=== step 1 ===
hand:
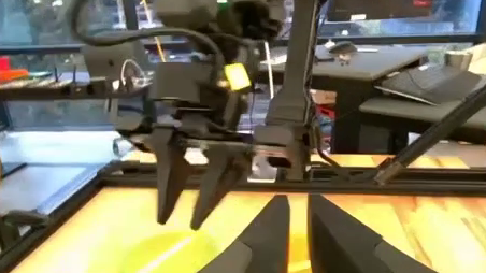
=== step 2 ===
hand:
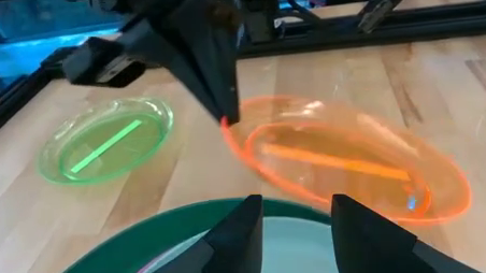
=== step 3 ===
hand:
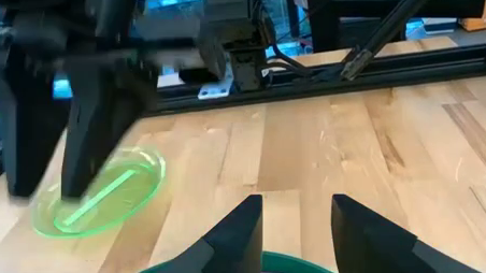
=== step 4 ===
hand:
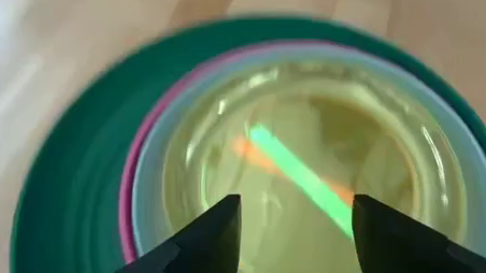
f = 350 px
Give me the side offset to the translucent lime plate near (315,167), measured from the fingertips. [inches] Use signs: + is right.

0.9

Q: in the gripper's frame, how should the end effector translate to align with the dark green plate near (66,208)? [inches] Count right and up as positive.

(-4.7, -1.6)

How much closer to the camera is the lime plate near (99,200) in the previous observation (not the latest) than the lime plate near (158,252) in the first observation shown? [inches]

2.7

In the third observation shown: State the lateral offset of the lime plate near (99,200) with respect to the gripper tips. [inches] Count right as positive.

-8.1

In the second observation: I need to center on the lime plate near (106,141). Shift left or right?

left

